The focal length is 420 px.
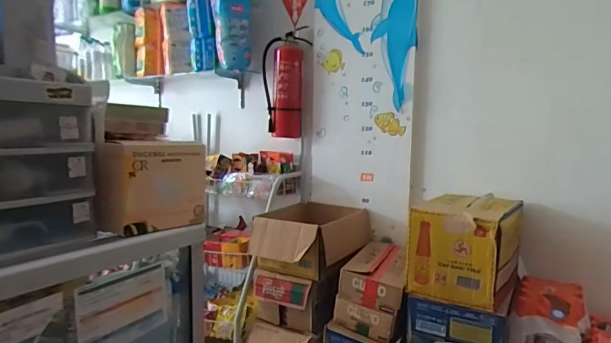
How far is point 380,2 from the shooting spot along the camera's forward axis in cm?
168.9

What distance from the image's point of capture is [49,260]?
46.8cm

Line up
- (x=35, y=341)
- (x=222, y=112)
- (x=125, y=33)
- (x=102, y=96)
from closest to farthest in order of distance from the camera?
(x=35, y=341), (x=102, y=96), (x=222, y=112), (x=125, y=33)

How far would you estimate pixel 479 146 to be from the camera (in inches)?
60.46

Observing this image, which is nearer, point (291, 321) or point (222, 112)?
point (291, 321)

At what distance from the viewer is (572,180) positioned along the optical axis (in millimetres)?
1412

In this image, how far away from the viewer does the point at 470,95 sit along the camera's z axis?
1531 millimetres

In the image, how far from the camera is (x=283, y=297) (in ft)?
4.78

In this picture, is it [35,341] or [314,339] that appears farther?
[314,339]

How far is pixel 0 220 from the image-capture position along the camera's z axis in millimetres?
460

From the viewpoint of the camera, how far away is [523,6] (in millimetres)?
1450

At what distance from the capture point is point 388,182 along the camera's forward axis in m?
1.67

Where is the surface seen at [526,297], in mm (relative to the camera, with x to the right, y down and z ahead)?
(629, 360, 1187)

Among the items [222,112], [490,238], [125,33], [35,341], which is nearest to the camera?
[35,341]

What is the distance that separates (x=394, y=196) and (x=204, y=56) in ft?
3.71

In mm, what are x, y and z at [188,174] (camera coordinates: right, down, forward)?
(-167, 5, 593)

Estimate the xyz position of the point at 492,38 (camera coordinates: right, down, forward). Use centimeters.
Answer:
(67.0, -47.8, 149.0)

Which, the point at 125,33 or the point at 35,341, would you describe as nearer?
the point at 35,341

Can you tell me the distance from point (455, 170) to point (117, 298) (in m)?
1.33

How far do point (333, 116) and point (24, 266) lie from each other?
4.714ft

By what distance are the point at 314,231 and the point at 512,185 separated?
73.7 cm

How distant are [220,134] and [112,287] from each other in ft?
5.70

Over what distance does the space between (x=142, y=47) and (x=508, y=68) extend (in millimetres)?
1975
